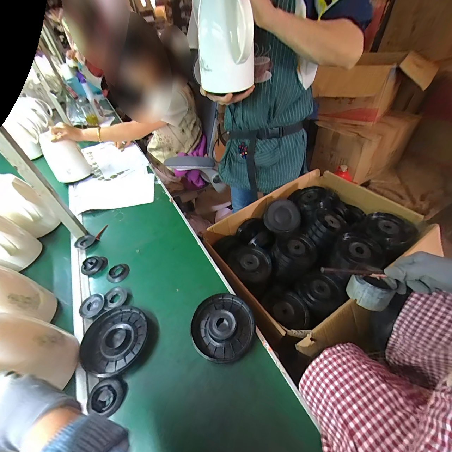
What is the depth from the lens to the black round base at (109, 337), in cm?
48.3
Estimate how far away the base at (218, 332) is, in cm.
47.8
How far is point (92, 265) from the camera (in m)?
0.61
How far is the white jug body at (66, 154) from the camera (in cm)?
94.2
